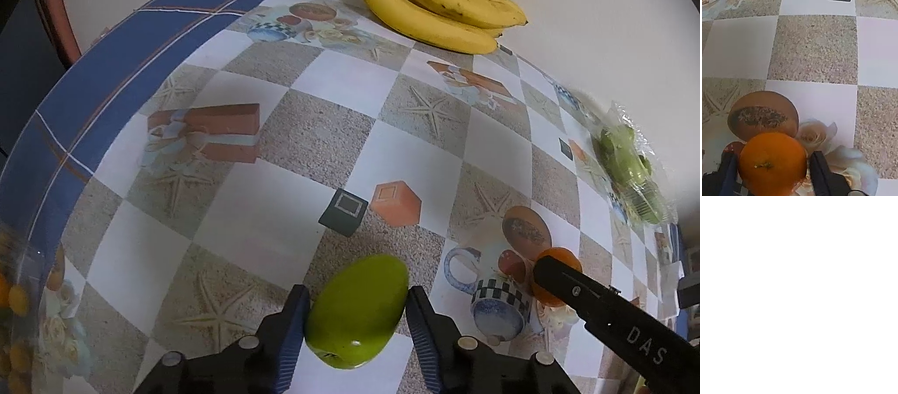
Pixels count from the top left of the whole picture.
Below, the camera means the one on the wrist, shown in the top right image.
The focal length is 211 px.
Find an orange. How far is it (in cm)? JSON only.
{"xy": [772, 169], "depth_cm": 10.4}
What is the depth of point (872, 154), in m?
0.120
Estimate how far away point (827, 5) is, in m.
0.163
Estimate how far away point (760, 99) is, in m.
0.152
